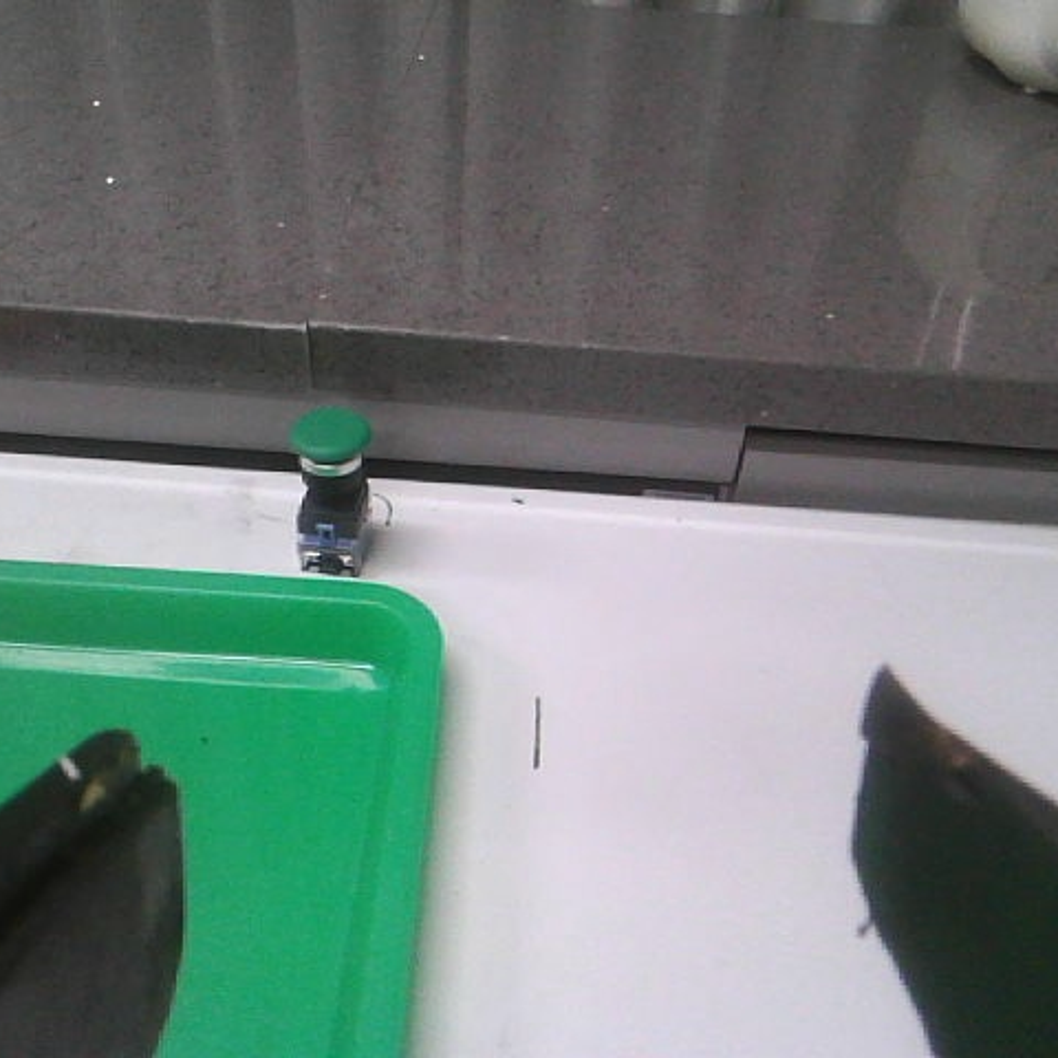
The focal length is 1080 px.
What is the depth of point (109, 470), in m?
0.585
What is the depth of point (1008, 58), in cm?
85.8
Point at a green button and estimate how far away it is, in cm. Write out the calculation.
Pixel: (329, 435)
Edge pixels: (299, 419), (363, 451)
Size in the image = sqrt((363 - 299)^2 + (451 - 419)^2) = 72 px
Actual size ≈ 3.4 cm
Distance = focal length * actual size / size in the image = 1080 * 3.4 / 72 = 51.0 cm
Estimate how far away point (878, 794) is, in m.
0.110
